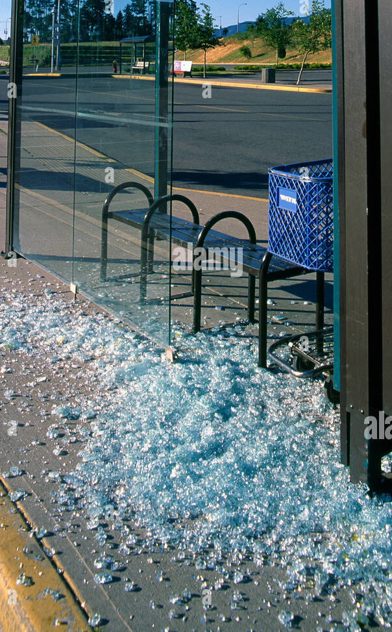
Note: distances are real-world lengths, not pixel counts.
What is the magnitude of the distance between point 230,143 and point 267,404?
44.9ft

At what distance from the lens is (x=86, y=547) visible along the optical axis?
9.13 ft

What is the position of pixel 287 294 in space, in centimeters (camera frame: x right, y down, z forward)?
(72, -17, 600)

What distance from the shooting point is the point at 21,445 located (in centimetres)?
351

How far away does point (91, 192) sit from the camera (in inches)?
219

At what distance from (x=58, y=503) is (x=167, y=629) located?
33.2 inches

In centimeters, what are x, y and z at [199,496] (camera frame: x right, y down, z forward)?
(1, 71, 307)

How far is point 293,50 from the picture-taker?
215 feet

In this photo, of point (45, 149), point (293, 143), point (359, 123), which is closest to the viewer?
point (359, 123)

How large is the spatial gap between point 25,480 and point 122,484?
0.41m

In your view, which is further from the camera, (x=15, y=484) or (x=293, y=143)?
(x=293, y=143)

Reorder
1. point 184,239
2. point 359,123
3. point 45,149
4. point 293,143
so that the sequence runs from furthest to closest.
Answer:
point 293,143 > point 45,149 > point 184,239 > point 359,123

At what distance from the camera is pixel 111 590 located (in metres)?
2.56

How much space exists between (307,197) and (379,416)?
54.8 inches

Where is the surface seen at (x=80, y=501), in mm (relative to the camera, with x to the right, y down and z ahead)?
(-457, 730, 3071)

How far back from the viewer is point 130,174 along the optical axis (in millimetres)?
5205

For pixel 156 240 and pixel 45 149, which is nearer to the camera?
pixel 156 240

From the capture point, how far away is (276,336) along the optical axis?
4.92 meters

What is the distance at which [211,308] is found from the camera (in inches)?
220

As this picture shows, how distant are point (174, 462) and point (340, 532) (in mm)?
800

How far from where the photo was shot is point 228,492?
10.1 feet

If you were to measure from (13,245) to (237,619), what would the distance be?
4.93m
